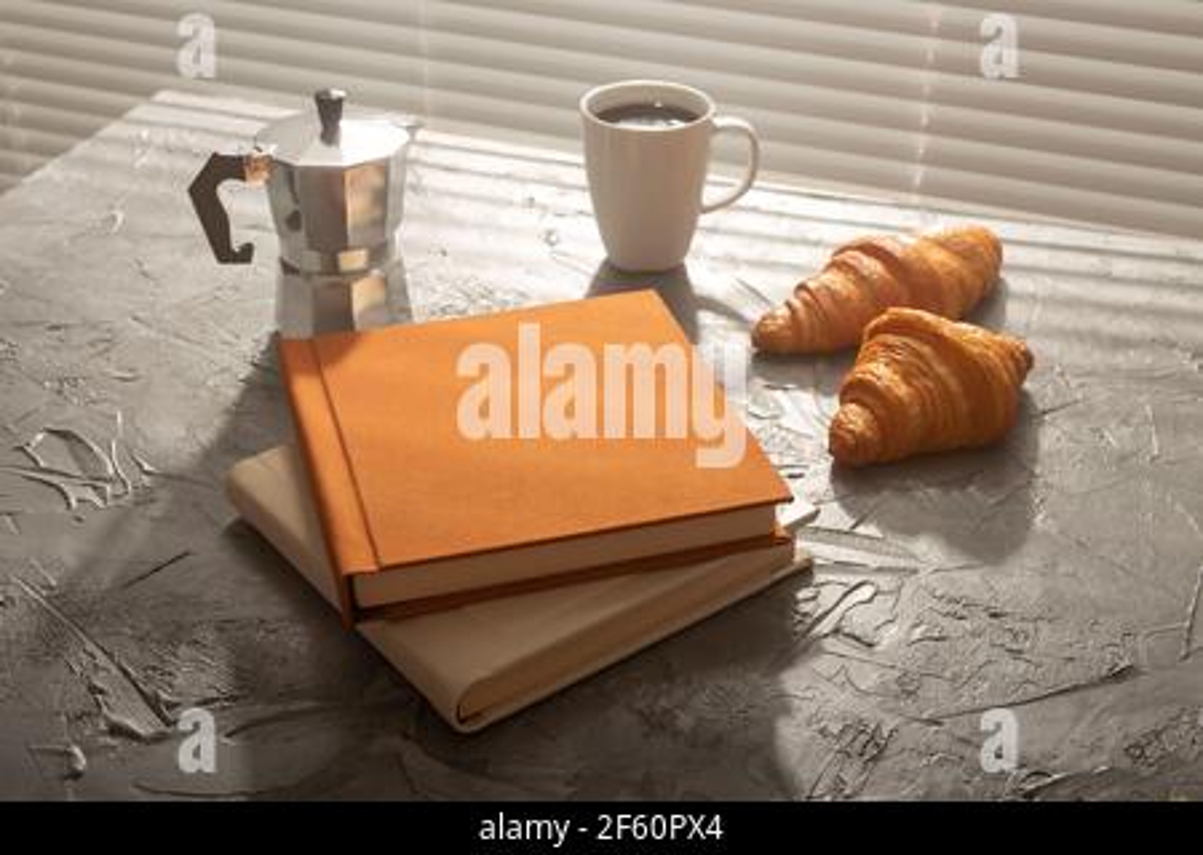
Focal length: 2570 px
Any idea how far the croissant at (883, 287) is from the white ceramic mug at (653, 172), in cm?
13.6cm
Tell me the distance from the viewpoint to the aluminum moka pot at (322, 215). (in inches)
48.3in
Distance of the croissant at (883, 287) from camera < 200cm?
Yes
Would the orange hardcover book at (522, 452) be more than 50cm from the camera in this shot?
Yes
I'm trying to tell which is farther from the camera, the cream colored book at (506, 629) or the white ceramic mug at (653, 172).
The white ceramic mug
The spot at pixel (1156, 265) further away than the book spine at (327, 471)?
Yes
